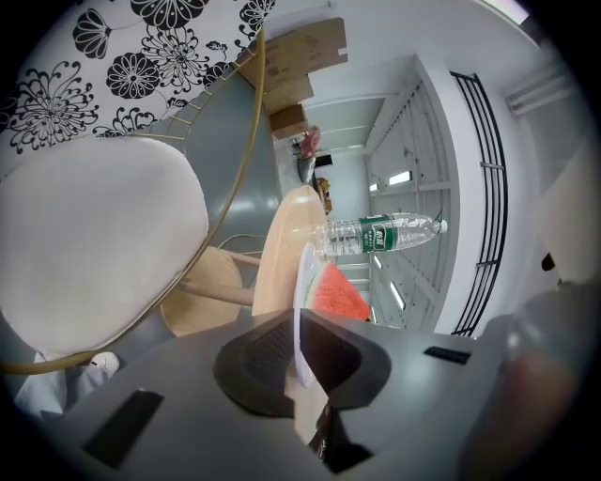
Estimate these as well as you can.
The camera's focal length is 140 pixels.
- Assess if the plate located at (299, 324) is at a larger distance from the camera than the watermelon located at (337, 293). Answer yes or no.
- no
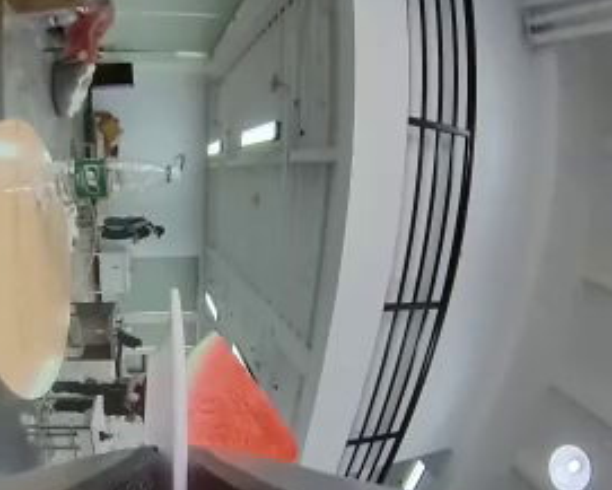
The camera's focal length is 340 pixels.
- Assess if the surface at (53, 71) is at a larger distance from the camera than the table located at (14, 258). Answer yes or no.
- yes
